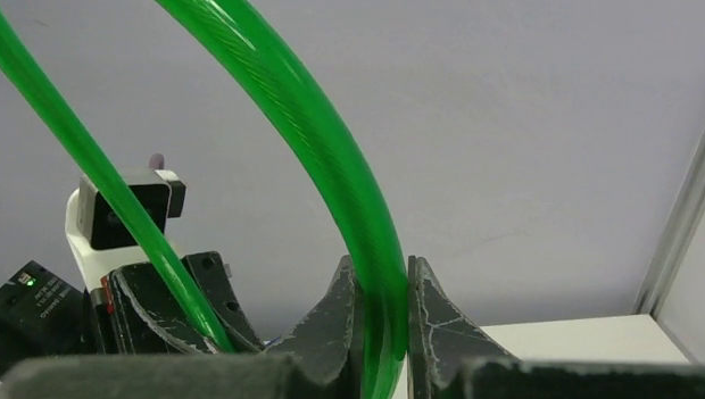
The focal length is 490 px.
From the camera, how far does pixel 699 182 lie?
0.683 metres

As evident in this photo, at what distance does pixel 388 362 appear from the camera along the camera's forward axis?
12.3 centimetres

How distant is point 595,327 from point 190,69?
27.55 inches

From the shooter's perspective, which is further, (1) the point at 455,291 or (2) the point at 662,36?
(1) the point at 455,291

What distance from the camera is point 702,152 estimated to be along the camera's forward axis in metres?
0.671

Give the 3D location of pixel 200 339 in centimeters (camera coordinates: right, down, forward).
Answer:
(-7.4, 6.9, 24.8)

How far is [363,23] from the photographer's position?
1.843 ft

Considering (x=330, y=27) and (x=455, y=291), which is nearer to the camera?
(x=330, y=27)

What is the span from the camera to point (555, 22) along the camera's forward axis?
574 mm

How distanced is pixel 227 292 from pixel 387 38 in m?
0.388

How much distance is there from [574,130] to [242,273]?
0.505 meters

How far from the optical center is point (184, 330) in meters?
0.253

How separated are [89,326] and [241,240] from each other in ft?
1.251

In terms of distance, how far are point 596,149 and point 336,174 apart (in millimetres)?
665

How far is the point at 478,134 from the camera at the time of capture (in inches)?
25.19

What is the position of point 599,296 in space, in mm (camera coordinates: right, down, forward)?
(425, 166, 804)

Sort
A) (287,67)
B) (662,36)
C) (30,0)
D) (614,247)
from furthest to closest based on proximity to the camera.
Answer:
(614,247) > (662,36) > (30,0) > (287,67)

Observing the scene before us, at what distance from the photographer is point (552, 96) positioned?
2.033 feet

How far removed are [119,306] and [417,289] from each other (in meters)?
0.208

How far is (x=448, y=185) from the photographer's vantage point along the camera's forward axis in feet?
2.212

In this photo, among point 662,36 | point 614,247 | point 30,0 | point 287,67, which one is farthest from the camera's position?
point 614,247

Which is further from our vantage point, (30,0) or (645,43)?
(645,43)

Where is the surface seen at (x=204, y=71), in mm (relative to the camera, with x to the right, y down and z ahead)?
(-166, -145, 575)
